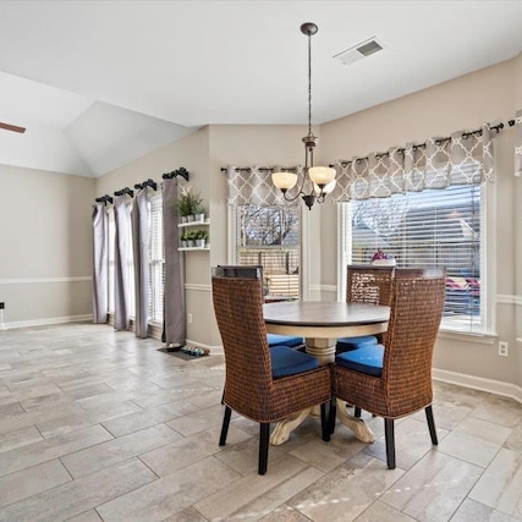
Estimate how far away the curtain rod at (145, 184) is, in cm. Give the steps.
Edges: (133, 186), (157, 187)
Actual size ≈ 35.7 cm
Size in the image = √((157 - 133)² + (187 - 186)²) = 24 px
Focal length ≈ 360 px
Depth = focal length · actual size / size in the image = 360 · 35.7 / 24 = 535.5 cm
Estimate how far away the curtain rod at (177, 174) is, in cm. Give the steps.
Edges: (161, 175), (189, 177)
Actual size ≈ 36.2 cm
Size in the image = √((189 - 161)² + (177 - 175)²) = 28 px
Depth = focal length · actual size / size in the image = 360 · 36.2 / 28 = 465.4 cm
